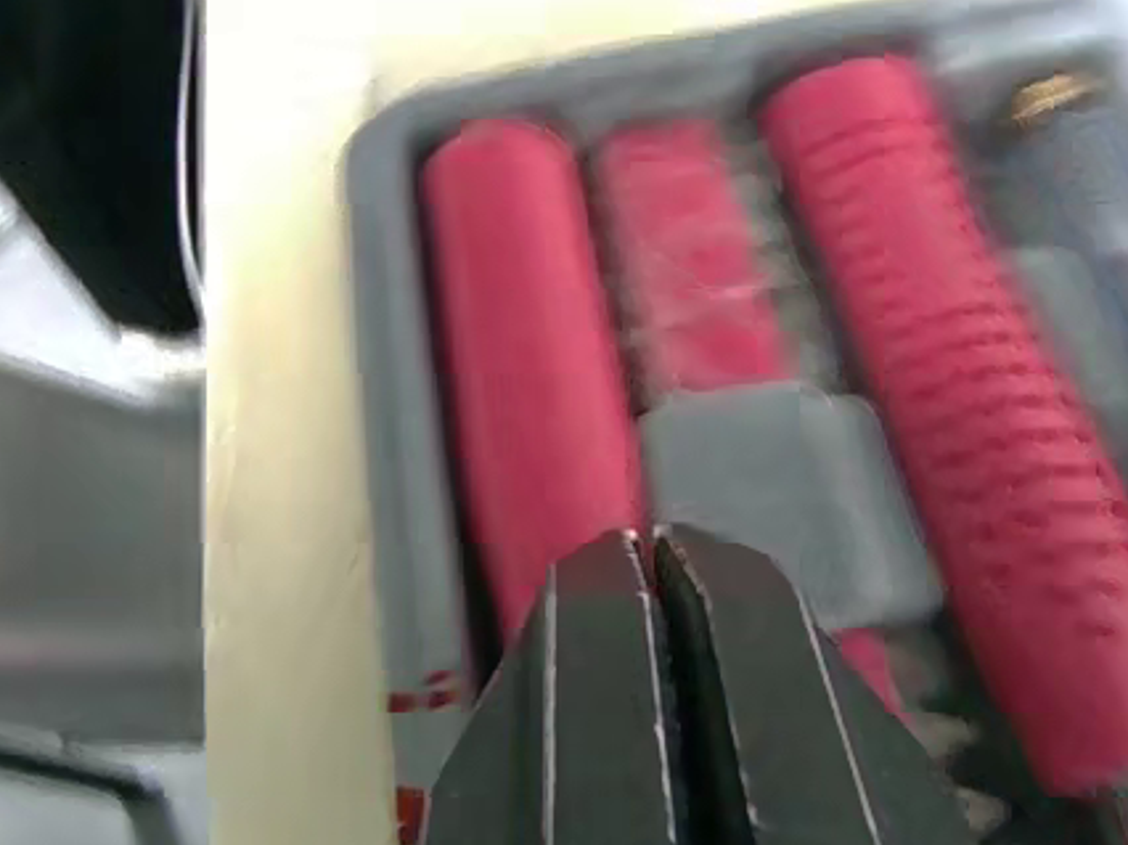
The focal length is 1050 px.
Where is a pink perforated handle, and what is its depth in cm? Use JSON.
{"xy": [1036, 533], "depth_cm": 10.9}
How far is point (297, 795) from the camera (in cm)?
11.8
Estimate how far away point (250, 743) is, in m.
0.12
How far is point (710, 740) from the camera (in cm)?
6.5
